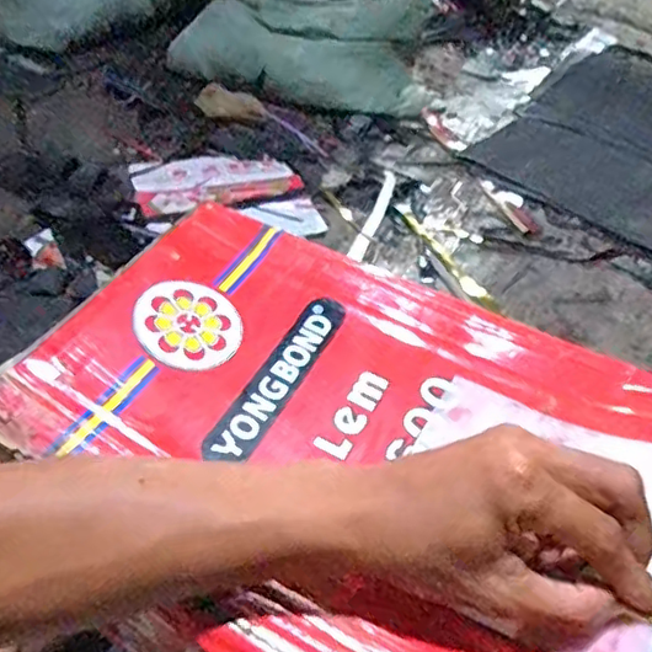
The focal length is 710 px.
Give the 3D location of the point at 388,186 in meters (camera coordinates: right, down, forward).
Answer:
(0.125, -0.284, 1.446)

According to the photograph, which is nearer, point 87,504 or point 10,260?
point 87,504

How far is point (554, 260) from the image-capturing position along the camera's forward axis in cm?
136.9

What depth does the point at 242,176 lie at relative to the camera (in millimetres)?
1445

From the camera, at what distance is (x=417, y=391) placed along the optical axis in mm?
429

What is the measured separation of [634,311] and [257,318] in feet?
3.31

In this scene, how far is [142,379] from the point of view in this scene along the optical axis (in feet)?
1.32

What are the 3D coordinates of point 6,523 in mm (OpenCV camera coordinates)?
(-130, 80, 284)

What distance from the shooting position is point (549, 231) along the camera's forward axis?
1.43m

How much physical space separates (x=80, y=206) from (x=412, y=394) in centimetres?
109.2

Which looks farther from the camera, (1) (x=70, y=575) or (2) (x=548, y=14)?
(2) (x=548, y=14)

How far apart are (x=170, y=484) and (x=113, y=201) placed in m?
1.14

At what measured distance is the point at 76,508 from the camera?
0.29 metres

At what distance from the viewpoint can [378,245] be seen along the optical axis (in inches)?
51.98

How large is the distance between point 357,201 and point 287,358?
101.8 cm

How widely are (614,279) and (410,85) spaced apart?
2.434ft

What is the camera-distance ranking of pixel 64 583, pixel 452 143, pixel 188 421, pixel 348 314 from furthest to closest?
pixel 452 143 → pixel 348 314 → pixel 188 421 → pixel 64 583

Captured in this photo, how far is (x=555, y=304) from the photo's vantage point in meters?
1.27

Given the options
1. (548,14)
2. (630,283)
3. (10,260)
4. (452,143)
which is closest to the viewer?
(10,260)

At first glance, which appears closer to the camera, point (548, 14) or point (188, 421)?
point (188, 421)

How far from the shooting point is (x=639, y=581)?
0.31m

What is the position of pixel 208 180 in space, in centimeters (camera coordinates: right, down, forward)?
(-23.9, -29.5, 142.1)

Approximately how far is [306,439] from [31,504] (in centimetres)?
15.8
